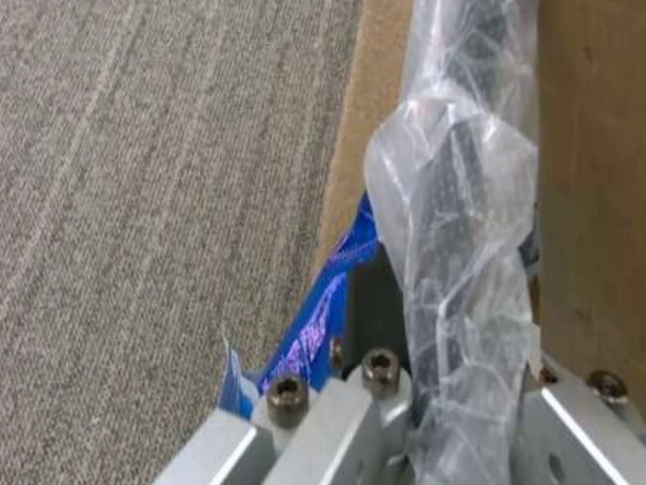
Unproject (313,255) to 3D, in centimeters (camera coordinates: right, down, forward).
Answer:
(-0.8, 1.0, 47.1)

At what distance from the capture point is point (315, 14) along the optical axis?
581mm

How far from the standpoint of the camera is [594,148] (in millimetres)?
88

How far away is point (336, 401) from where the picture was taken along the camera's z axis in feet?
0.279

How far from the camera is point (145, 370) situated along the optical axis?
0.434 m

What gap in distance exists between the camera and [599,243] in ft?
0.341

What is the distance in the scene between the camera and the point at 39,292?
459mm

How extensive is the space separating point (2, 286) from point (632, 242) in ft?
1.699

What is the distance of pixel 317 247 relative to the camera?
46.8 centimetres

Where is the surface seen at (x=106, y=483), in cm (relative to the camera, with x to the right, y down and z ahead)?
(-18.0, 15.1, 40.0)

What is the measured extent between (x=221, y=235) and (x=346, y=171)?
138mm

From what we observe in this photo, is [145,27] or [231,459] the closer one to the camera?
[231,459]

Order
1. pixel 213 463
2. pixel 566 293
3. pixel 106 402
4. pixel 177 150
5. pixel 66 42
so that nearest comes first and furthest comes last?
pixel 213 463, pixel 566 293, pixel 106 402, pixel 177 150, pixel 66 42

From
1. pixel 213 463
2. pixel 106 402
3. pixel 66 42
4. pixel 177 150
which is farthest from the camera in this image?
pixel 66 42

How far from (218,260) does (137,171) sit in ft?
0.387

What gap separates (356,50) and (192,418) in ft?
1.159

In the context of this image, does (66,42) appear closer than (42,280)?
No

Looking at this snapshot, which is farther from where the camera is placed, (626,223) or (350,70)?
(350,70)

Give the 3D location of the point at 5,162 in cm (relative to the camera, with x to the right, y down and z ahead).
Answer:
(-32.4, -6.1, 50.7)

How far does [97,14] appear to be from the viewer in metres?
0.577

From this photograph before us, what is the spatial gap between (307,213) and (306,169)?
4.2cm

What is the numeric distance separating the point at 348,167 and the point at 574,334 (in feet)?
1.236

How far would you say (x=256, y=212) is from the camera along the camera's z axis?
1.603 feet
